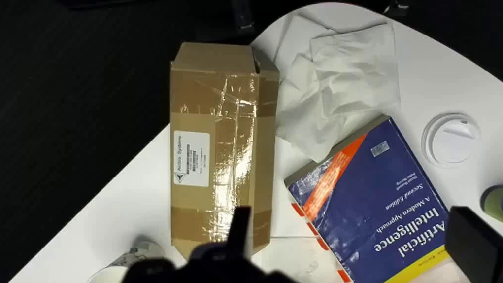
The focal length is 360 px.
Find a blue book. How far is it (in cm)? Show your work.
Pixel: (368, 201)
Opposite edges: (334, 148), (415, 277)
Size in the image = √((415 − 334)² + (277 − 148)²) = 152 px
True size ≈ 24.4 cm
Depth = focal length × true size / size in the image = 360 × 24.4 / 152 = 57.8 cm
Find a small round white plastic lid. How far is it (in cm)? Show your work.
Pixel: (451, 136)
Opposite edges: (433, 163), (465, 114)
Size in the image = √((465 − 433)² + (163 − 114)²) = 59 px
True size ≈ 8.8 cm
Depth = focal length × true size / size in the image = 360 × 8.8 / 59 = 53.7 cm
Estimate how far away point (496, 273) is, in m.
0.125
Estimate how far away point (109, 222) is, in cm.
57.3
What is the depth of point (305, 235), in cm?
59.5
